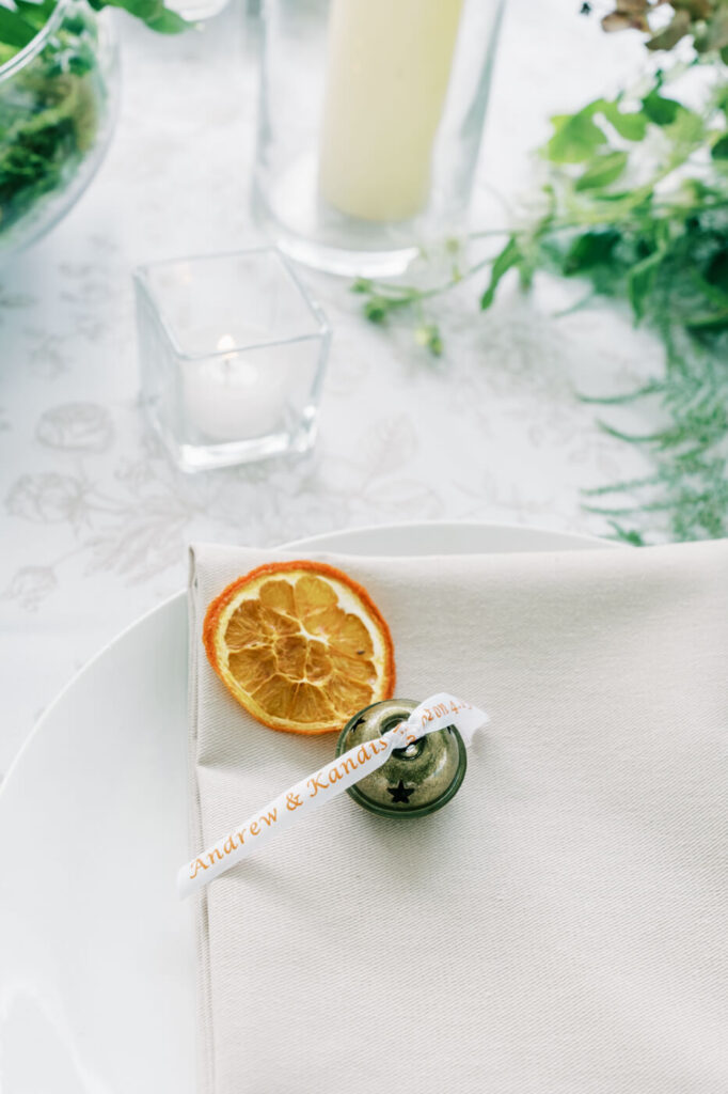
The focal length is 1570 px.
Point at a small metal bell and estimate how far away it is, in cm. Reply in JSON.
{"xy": [406, 766], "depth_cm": 47.3}
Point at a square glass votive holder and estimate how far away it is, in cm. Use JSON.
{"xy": [228, 358], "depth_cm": 58.7}
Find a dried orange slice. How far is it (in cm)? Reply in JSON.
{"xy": [301, 646], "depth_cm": 50.0}
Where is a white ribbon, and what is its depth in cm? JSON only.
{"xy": [328, 785], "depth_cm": 45.9}
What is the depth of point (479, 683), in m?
0.51
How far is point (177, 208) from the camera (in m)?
0.74
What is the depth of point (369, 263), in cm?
71.7
